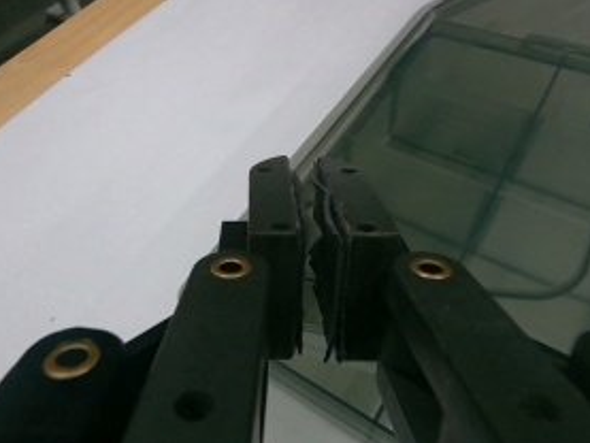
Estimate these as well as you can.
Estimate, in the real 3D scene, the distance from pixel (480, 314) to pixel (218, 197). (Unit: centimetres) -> About 18.8 centimeters.
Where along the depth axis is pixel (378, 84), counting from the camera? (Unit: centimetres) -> About 21.8 centimeters.
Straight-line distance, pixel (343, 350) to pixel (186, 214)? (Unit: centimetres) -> About 16.7 centimeters.
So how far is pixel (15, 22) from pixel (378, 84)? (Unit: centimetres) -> About 196.6 centimeters.
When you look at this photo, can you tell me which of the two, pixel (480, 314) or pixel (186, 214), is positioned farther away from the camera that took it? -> Pixel (186, 214).
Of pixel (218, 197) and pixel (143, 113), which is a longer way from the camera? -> Pixel (143, 113).
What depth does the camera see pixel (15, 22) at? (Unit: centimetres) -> About 168.4 centimeters.
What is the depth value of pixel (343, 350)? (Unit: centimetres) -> About 8.3 centimeters.
